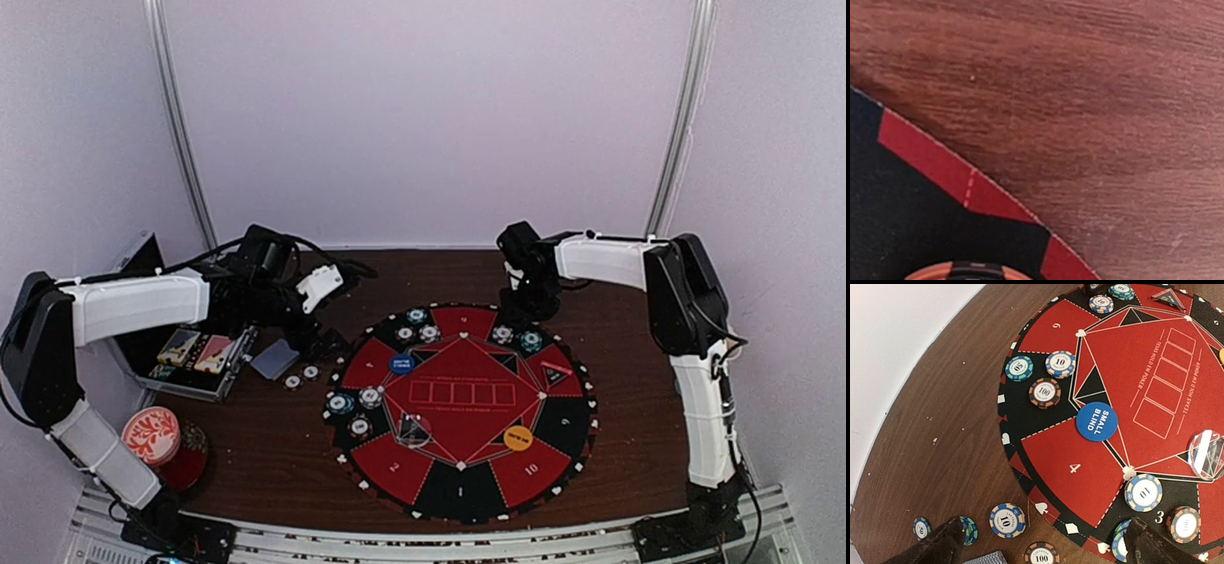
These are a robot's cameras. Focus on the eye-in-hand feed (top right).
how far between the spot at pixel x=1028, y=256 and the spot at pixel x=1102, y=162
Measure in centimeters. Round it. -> 3 centimetres
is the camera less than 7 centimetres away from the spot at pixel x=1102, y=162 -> No
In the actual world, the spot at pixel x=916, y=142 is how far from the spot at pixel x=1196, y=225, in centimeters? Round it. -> 8 centimetres
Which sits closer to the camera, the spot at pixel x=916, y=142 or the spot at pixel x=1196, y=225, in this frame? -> The spot at pixel x=916, y=142
